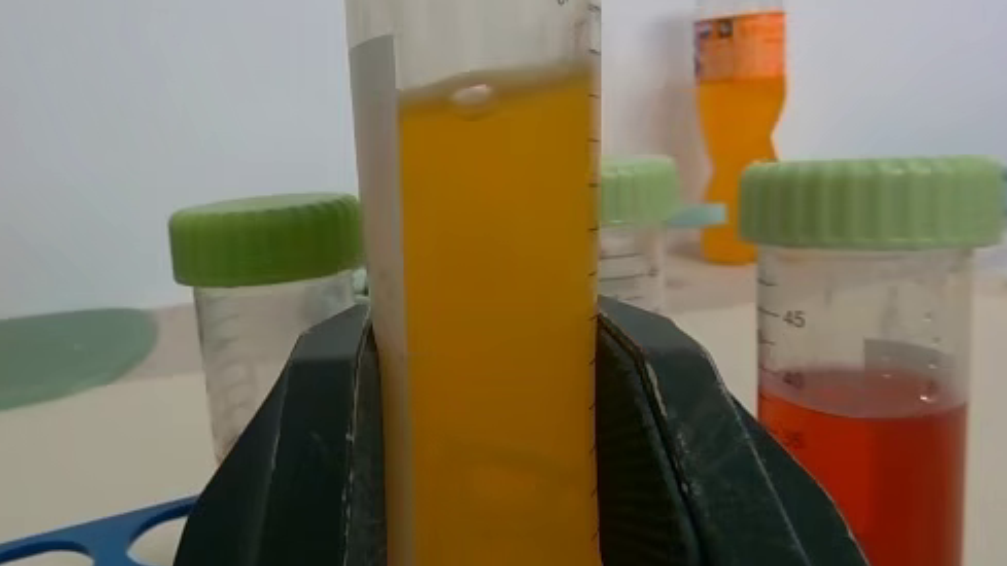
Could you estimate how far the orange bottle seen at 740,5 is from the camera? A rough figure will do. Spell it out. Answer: fifty-six centimetres
